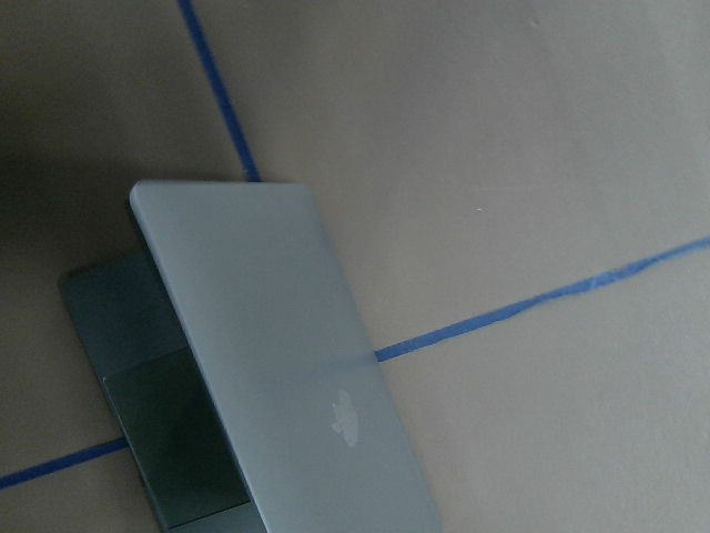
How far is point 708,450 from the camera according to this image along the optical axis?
0.395 metres

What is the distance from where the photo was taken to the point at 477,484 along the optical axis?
409 mm

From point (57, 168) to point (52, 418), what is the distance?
0.205 metres

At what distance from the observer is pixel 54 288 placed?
1.373ft

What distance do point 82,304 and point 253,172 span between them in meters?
0.174

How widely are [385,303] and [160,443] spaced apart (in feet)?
0.701

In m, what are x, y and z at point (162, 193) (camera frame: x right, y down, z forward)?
(-0.078, -0.030, 0.207)

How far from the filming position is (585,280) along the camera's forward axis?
0.392 metres

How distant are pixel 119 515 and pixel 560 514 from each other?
1.181ft

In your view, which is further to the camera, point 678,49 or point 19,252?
point 19,252

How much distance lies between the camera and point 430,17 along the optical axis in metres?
0.384

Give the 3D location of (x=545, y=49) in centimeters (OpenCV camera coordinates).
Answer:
(14.0, -16.2, 38.0)

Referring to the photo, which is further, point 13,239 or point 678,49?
point 13,239

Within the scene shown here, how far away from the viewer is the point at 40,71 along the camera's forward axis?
0.406 metres

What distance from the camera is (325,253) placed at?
379mm

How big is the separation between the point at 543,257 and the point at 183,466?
32.8 centimetres

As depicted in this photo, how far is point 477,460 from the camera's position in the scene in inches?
16.06

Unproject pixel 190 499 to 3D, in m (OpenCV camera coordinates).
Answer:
(-0.133, 0.185, 0.416)

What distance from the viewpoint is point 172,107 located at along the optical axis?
0.401m

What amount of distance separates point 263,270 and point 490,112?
0.223m
